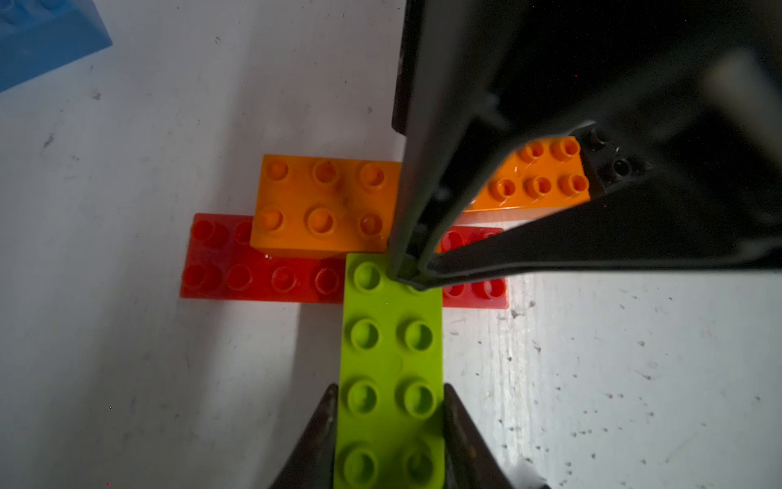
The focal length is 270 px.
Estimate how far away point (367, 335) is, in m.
0.084
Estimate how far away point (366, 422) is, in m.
0.078
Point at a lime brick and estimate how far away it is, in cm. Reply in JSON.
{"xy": [389, 415], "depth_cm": 7.9}
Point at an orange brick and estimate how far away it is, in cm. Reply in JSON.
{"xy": [324, 206], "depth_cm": 9.2}
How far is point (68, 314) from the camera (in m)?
0.117
